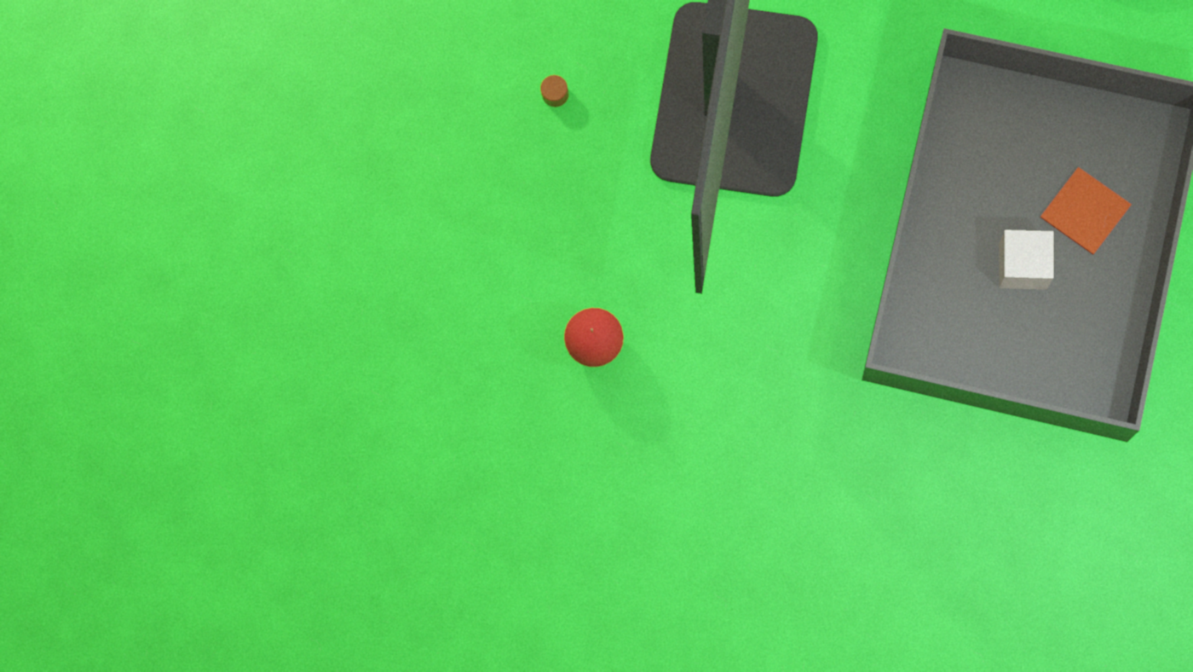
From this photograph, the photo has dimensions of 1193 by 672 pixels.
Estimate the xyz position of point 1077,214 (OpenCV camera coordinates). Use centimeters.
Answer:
(54.4, -13.7, 247.2)

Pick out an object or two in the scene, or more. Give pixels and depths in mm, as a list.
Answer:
- tile (1086,211): 2472 mm
- cube (1026,259): 2415 mm

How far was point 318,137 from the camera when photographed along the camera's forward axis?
8.373 feet

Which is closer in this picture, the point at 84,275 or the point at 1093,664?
the point at 1093,664

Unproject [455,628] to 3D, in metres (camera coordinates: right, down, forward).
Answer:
(-0.156, 0.324, 2.418)

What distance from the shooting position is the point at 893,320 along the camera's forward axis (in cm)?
246.3

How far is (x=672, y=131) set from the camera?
2518 mm

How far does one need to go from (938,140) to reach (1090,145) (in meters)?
0.172

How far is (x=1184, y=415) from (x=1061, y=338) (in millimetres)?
158

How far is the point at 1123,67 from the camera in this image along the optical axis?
7.994 ft

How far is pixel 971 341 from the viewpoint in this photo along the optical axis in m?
2.452

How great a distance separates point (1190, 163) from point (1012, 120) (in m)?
0.209

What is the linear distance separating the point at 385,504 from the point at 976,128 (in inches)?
31.42

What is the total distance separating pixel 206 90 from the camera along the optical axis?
2573mm

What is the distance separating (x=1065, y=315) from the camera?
8.046 ft

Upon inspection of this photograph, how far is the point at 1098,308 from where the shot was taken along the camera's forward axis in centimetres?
245.2
